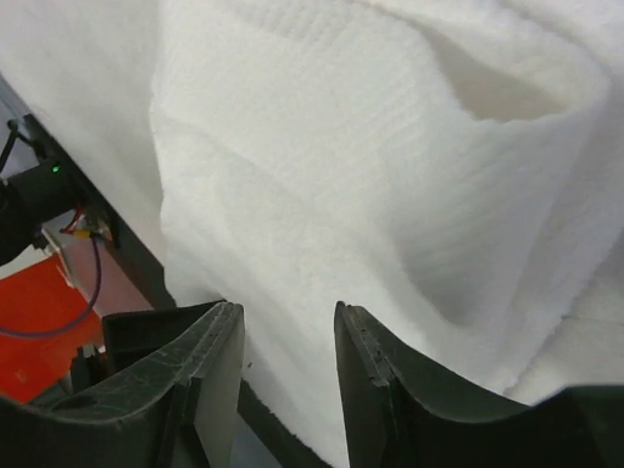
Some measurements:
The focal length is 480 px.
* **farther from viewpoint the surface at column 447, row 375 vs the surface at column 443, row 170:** surface at column 443, row 170
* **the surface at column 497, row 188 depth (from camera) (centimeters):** 15
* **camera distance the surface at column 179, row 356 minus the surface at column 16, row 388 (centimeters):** -113
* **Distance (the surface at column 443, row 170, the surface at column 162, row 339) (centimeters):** 22
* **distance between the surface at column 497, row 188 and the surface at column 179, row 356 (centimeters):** 11
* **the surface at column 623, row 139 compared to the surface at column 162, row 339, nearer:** surface at column 623, row 139
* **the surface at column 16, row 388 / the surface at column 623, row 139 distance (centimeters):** 147
